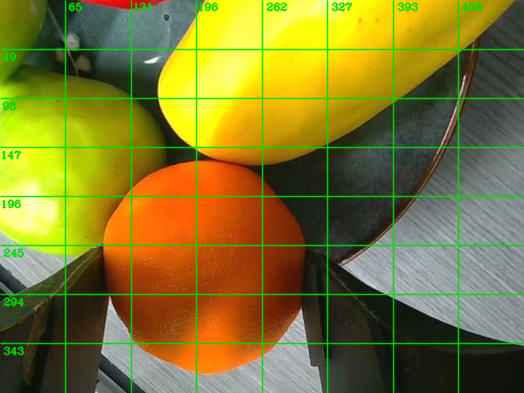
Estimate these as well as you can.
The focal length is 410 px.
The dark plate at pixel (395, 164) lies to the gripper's right.
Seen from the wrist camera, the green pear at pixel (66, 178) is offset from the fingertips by 5 centimetres to the left.
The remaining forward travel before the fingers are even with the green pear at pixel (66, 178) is 2 centimetres.
